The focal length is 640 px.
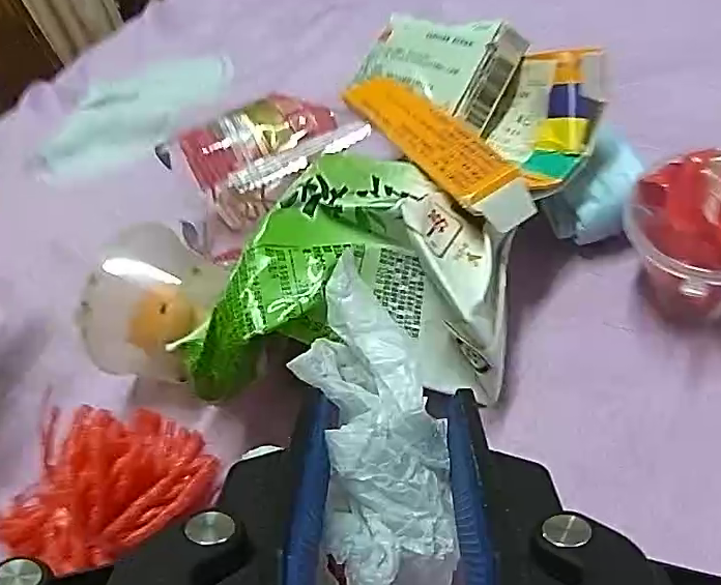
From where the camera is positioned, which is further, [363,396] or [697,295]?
[697,295]

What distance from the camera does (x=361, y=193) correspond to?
17.8cm

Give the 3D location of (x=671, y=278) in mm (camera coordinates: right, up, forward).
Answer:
(85, 3, 161)

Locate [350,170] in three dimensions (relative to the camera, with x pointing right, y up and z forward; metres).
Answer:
(-0.003, 0.036, 0.189)

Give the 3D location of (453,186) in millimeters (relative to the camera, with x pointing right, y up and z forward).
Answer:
(27, 31, 185)

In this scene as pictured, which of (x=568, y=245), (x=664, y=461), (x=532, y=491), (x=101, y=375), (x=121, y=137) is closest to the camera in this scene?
(x=532, y=491)

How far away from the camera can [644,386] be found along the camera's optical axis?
6.47 inches

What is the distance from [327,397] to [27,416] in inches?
6.88

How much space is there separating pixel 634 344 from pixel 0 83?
1.173m

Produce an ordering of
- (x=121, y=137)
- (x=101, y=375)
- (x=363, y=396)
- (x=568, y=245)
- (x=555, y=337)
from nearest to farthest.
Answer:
(x=363, y=396) → (x=555, y=337) → (x=568, y=245) → (x=101, y=375) → (x=121, y=137)

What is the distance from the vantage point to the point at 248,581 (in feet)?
0.250

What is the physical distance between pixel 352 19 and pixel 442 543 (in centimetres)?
37.6

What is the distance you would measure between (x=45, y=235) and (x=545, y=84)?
0.282m

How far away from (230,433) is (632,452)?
12.3cm

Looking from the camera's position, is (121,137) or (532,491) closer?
(532,491)

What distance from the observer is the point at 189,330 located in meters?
0.200

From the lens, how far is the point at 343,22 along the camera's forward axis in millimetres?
407

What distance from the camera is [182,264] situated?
0.687ft

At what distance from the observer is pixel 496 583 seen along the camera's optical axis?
0.245ft

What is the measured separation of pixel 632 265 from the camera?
195mm

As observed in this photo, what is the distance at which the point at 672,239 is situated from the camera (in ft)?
0.536

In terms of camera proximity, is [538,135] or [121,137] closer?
[538,135]

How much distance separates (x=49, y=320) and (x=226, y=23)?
0.327 meters
